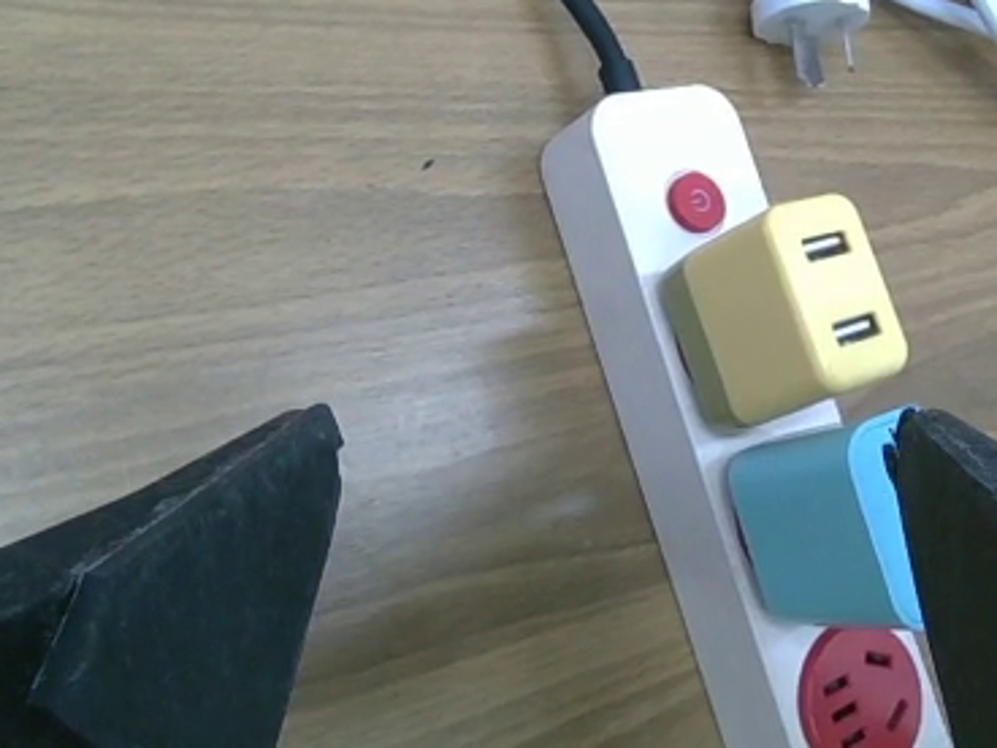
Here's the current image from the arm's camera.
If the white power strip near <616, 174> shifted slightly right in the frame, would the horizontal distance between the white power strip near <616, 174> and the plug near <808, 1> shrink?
yes

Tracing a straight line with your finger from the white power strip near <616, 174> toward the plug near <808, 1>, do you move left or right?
right

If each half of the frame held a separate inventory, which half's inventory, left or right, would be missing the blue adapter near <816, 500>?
left

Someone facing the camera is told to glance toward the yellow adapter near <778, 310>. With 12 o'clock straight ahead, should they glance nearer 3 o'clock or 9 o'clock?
9 o'clock

